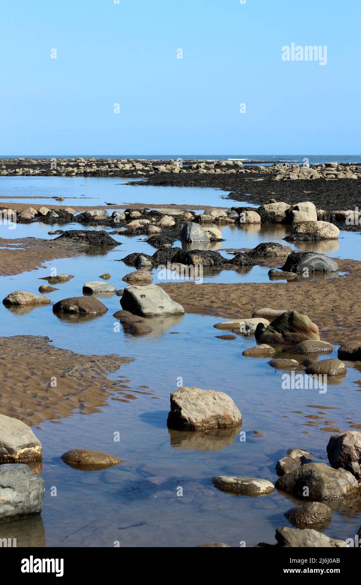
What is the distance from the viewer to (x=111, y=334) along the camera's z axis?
1360 cm

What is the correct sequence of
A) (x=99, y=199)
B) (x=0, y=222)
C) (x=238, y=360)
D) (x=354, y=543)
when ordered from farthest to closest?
1. (x=99, y=199)
2. (x=0, y=222)
3. (x=238, y=360)
4. (x=354, y=543)

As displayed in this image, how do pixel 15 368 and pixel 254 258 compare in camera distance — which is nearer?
pixel 15 368

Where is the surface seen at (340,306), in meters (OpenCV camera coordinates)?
(3.69, 0.32, 15.73)

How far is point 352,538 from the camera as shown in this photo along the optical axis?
6.20 meters

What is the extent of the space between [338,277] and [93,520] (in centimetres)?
1453

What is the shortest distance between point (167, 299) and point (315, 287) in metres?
4.76

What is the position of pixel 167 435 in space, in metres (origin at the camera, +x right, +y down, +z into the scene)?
(-0.17, 1.82, 8.69)

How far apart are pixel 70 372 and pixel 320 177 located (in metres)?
59.7

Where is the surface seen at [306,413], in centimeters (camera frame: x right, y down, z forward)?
(173, 167, 939)

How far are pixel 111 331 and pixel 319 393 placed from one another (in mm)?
5117

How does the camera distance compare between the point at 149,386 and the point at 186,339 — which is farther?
the point at 186,339

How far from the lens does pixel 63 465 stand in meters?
7.78

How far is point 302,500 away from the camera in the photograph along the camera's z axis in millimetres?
7027

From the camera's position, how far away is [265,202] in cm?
4569

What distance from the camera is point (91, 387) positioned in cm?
1027

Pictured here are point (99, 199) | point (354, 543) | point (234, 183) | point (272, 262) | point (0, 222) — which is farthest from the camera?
point (234, 183)

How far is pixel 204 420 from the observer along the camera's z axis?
29.2ft

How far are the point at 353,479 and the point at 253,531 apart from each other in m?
1.49

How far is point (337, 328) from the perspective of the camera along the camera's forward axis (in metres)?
13.9

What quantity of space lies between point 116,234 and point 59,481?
25304mm

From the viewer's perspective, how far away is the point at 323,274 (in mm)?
20625

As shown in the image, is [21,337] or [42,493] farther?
[21,337]
